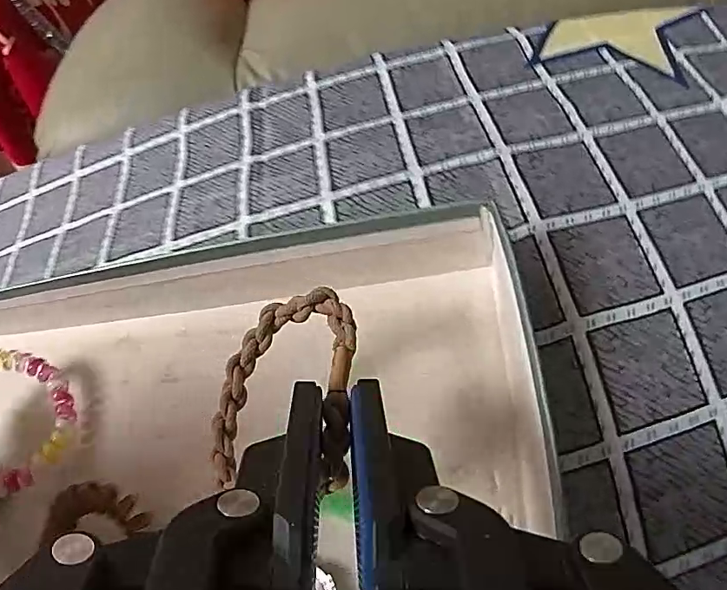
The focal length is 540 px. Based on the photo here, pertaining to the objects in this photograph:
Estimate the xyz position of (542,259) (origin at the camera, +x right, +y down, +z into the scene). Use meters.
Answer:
(0.065, -0.012, 0.186)

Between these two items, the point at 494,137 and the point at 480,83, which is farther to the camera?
the point at 480,83

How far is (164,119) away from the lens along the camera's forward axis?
291 millimetres

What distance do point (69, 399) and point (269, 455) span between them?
0.14m

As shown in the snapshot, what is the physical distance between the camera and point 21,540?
166mm

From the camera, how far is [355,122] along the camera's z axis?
0.25m

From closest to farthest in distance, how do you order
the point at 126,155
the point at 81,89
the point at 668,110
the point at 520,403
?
the point at 520,403, the point at 668,110, the point at 126,155, the point at 81,89

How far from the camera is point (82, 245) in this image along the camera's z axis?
0.836 ft

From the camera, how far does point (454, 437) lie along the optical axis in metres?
0.16

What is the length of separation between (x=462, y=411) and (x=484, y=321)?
0.03 meters

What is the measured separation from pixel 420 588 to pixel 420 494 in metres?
0.02

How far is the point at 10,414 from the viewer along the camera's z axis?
0.20 m

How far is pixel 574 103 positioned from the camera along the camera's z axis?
0.22m

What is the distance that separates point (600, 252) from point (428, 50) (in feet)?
0.50

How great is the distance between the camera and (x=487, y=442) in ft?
0.51

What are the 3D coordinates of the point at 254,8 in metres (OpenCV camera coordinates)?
(-0.130, -0.351, 0.577)

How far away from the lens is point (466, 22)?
0.44 m

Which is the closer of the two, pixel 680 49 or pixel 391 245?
pixel 391 245

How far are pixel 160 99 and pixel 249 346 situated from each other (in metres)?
0.39

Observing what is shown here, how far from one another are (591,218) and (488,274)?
48mm

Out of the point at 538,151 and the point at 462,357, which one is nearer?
the point at 462,357

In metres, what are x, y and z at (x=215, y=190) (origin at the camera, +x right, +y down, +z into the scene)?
(-0.072, -0.051, 0.249)

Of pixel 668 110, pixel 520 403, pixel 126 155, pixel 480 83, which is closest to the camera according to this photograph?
pixel 520 403
